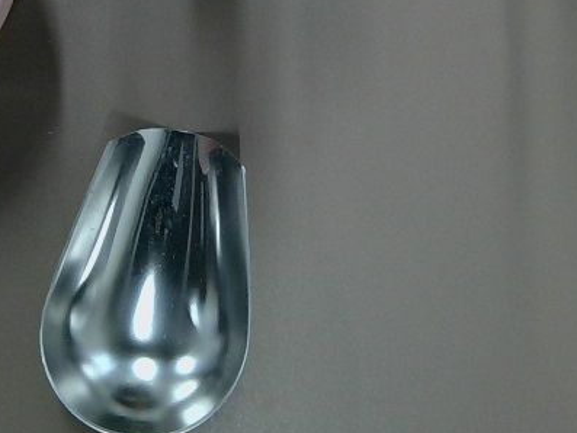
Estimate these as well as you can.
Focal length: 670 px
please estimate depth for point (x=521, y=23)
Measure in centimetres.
That's 36.6 centimetres.

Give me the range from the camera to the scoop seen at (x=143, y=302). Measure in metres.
0.324 metres, roughly.

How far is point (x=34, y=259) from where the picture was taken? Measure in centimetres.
Approximately 34.3 centimetres.

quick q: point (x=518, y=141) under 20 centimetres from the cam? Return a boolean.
false

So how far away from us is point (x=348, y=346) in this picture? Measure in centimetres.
It's roughly 37.1 centimetres from the lens.

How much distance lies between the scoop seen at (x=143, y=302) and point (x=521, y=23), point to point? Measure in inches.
Around 9.7 inches, point to point.

